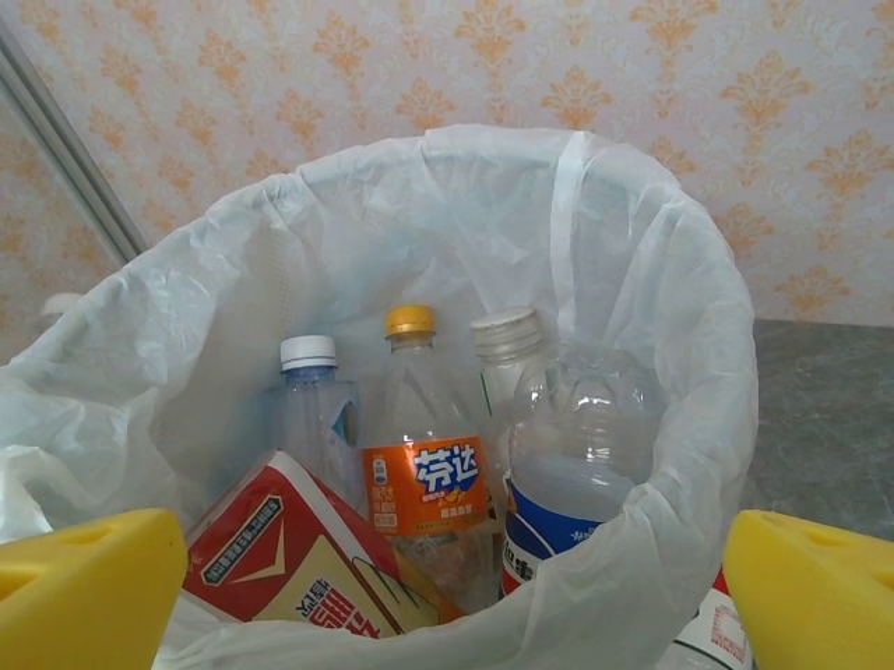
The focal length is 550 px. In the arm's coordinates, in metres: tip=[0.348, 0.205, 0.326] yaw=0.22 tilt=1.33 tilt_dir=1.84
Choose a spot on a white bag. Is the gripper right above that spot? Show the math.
White bag: at (615, 237)
Spot straight below the gripper: (481, 607)
Offset right in the picture ≈ 0.064 m
Offset up in the picture ≈ 0.166 m
Picture right, in the arm's axes = (cos(yaw), sin(yaw)) = (cos(0.22), sin(0.22)) = (0.976, 0.218)
Picture up, in the arm's axes = (-sin(yaw), cos(yaw)) = (-0.218, 0.976)
Move = offset right · picture right + offset up · picture up = 0.064 · (0.976, 0.218) + 0.166 · (-0.218, 0.976) = (0.026, 0.176) m
New position = tip + move = (0.348, 0.205) + (0.026, 0.176) = (0.374, 0.381) m
Length of the move = √(0.026² + 0.176²) = 0.178 m
Lined up (within 0.02 m)? 0.178 ≥ 0.02, so no
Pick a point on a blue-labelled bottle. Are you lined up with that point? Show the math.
Blue-labelled bottle: at (573, 475)
Spot straight below the gripper: (481, 607)
Offset right in the picture ≈ 0.030 m
Offset up in the picture ≈ 0.097 m
Picture right, in the arm's axes = (cos(yaw), sin(yaw)) = (cos(0.22), sin(0.22)) = (0.976, 0.218)
Picture up, in the arm's axes = (-sin(yaw), cos(yaw)) = (-0.218, 0.976)
Move = offset right · picture right + offset up · picture up = 0.030 · (0.976, 0.218) + 0.097 · (-0.218, 0.976) = (0.008, 0.101) m
New position = tip + move = (0.348, 0.205) + (0.008, 0.101) = (0.356, 0.306) m
Length of the move = √(0.008² + 0.101²) = 0.101 m
Lined up (within 0.02 m)? 0.101 ≥ 0.02, so no
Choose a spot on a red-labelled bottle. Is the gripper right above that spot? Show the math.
Red-labelled bottle: at (714, 635)
Spot straight below the gripper: (481, 607)
Offset right in the picture ≈ 0.096 m
Offset up in the picture ≈ 0.070 m, ignoring height (the point only appears below the landing spot because of the viewpoint)
Picture right, in the arm's axes = (cos(yaw), sin(yaw)) = (cos(0.22), sin(0.22)) = (0.976, 0.218)
Picture up, in the arm's axes = (-sin(yaw), cos(yaw)) = (-0.218, 0.976)
Move = offset right · picture right + offset up · picture up = 0.096 · (0.976, 0.218) + 0.070 · (-0.218, 0.976) = (0.078, 0.089) m
New position = tip + move = (0.348, 0.205) + (0.078, 0.089) = (0.426, 0.294) m
Length of the move = √(0.078² + 0.089²) = 0.118 m
Lined up (within 0.02 m)? 0.118 ≥ 0.02, so no
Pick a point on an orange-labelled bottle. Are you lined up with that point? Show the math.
Orange-labelled bottle: at (423, 475)
Spot straight below the gripper: (481, 607)
Offset right in the picture ≈ -0.049 m
Offset up in the picture ≈ 0.131 m
Picture right, in the arm's axes = (cos(yaw), sin(yaw)) = (cos(0.22), sin(0.22)) = (0.976, 0.218)
Picture up, in the arm's axes = (-sin(yaw), cos(yaw)) = (-0.218, 0.976)
Move = offset right · picture right + offset up · picture up = -0.049 · (0.976, 0.218) + 0.131 · (-0.218, 0.976) = (-0.076, 0.117) m
New position = tip + move = (0.348, 0.205) + (-0.076, 0.117) = (0.272, 0.322) m
Length of the move = √((-0.076)² + 0.117²) = 0.140 m
Lined up (within 0.02 m)? 0.140 ≥ 0.02, so no
